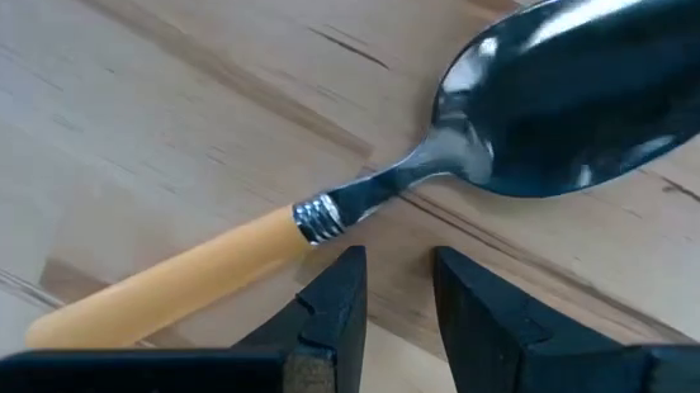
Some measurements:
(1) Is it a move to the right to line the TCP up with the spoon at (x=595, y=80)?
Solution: Yes.
